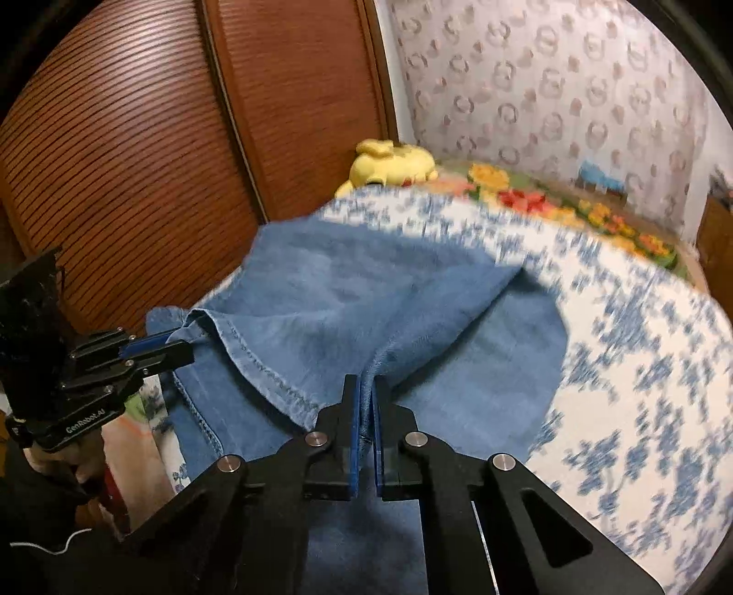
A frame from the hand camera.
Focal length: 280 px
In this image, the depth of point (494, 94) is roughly 50.1 inches.
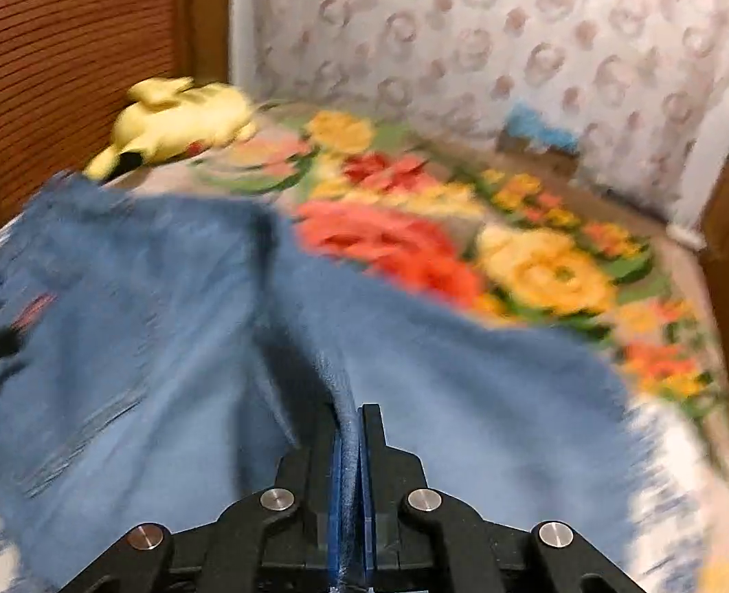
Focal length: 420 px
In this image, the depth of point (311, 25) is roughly 65.7 inches.
